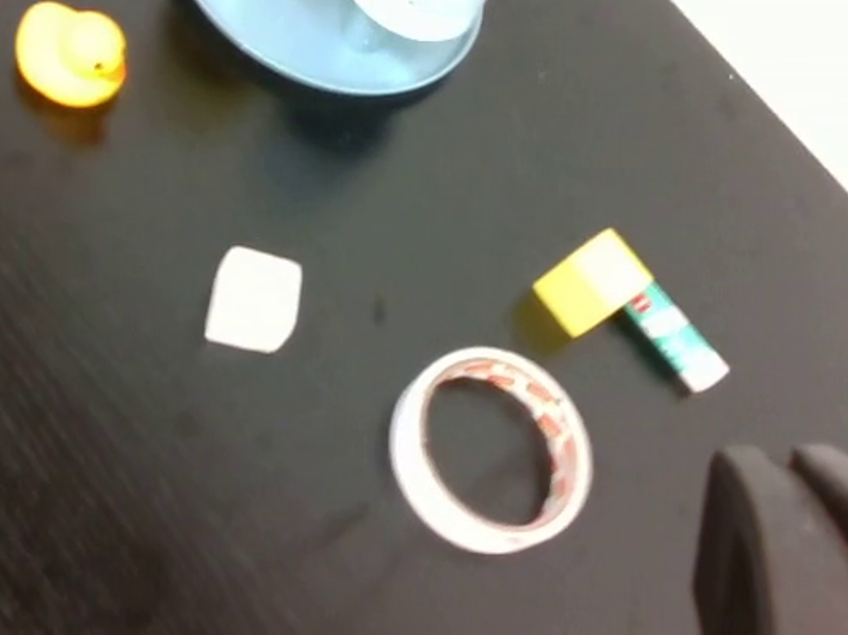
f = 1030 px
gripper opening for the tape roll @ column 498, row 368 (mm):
96
